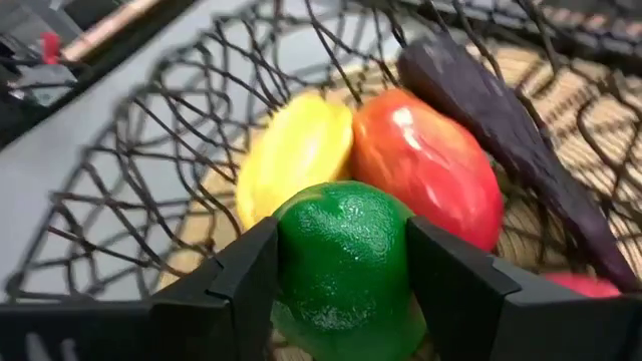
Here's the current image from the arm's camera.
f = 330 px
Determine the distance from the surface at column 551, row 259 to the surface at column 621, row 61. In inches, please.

5.9 in

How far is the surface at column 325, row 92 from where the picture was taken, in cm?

23.8 cm

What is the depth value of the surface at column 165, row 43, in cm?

42.2 cm

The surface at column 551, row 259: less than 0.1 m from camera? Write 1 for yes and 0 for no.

0

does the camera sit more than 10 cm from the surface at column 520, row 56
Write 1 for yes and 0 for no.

1

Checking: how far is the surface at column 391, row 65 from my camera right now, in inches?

9.1 in

